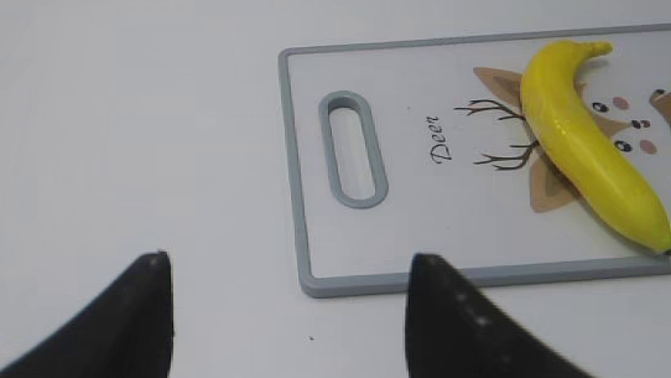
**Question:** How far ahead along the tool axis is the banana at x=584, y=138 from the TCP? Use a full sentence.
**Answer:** Looking down the gripper's axis, the fingertips are behind the banana at x=584, y=138 by 10.9 inches.

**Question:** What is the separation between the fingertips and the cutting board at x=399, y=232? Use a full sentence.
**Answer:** Right now, the cutting board at x=399, y=232 is 11.6 inches from the gripper tips.

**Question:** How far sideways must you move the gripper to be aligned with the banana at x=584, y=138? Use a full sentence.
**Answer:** Measured sideways from the fingers, the position of the banana at x=584, y=138 is 7.8 inches right.

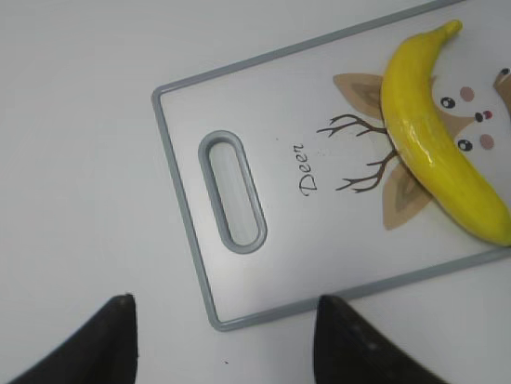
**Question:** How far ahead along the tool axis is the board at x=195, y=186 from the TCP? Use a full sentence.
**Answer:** Looking down the gripper's axis, the fingertips are behind the board at x=195, y=186 by 11.0 inches.

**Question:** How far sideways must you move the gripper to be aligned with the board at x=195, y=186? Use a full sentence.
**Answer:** Measured sideways from the fingers, the position of the board at x=195, y=186 is 0.9 inches left.

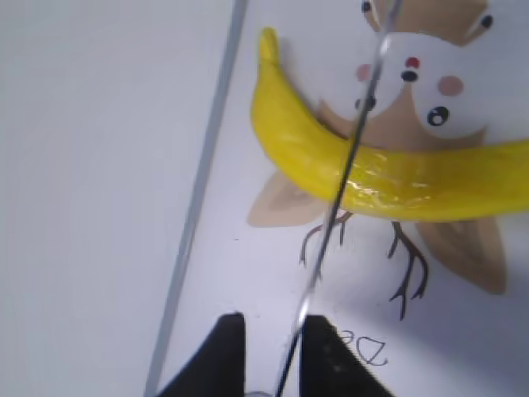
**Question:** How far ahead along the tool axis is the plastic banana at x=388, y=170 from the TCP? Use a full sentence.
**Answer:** Looking down the gripper's axis, the fingertips are behind the plastic banana at x=388, y=170 by 4.9 inches.

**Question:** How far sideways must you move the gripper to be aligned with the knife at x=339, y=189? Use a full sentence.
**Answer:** Measured sideways from the fingers, the position of the knife at x=339, y=189 is 1.4 inches right.

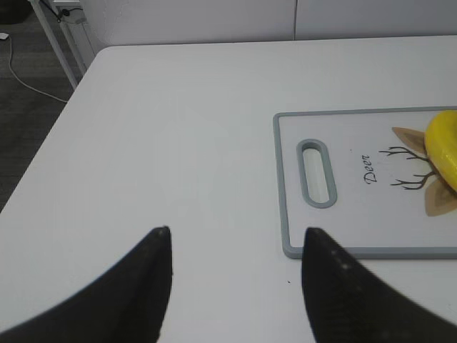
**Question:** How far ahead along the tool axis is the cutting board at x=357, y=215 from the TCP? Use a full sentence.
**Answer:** Looking down the gripper's axis, the fingertips are behind the cutting board at x=357, y=215 by 9.9 inches.

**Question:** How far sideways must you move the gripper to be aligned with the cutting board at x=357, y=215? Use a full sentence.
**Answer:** Measured sideways from the fingers, the position of the cutting board at x=357, y=215 is 5.5 inches right.

